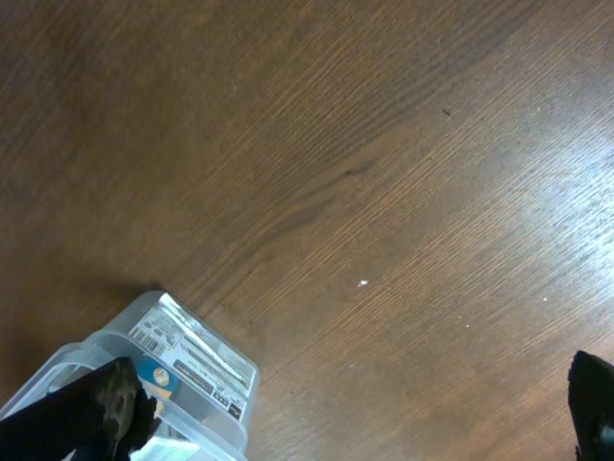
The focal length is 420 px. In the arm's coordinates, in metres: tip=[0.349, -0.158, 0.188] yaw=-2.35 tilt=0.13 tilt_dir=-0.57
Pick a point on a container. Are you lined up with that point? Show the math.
Container: at (198, 375)
Where the gripper would land: (348, 192)
Gap right in the picture ~ -0.097 m
Gap up in the picture ~ -0.111 m
Picture right, in the arm's axes = (cos(yaw), sin(yaw)) = (cos(-2.35), sin(-2.35)) = (-0.703, -0.711)
Picture up, in the arm's axes = (-sin(yaw), cos(yaw)) = (0.711, -0.703)
Move = gap right * picture right + gap up * picture up = -0.097 * (-0.703, -0.711) + (-0.111) * (0.711, -0.703) = (-0.011, 0.147) m
Goal = tip + move = (0.349, -0.158) + (-0.011, 0.147) = (0.338, -0.011) m
Distance to move = sqrt((-0.011)**2 + 0.147**2) = 0.147 m
Lined up (within 0.02 m)? 0.147 >= 0.02, so no
